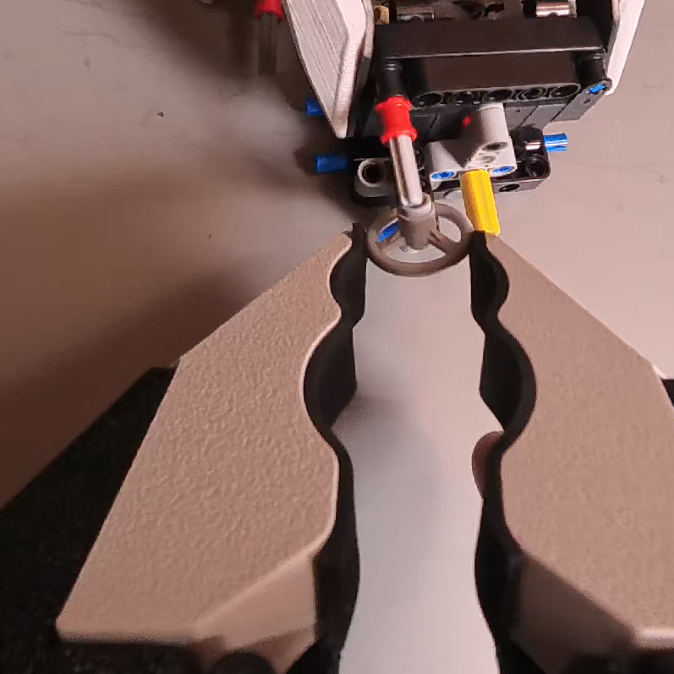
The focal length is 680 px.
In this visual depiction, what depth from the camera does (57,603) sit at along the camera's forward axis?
71 mm

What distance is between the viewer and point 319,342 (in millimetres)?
101

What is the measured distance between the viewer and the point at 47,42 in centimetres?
17.9

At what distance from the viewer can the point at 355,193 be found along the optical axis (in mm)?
177

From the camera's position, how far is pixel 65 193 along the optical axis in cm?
17.4

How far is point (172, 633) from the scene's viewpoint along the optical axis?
0.220 feet

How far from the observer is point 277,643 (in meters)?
0.073

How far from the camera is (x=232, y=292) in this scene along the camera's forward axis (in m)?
0.175

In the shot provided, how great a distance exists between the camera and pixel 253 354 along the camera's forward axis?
100 millimetres
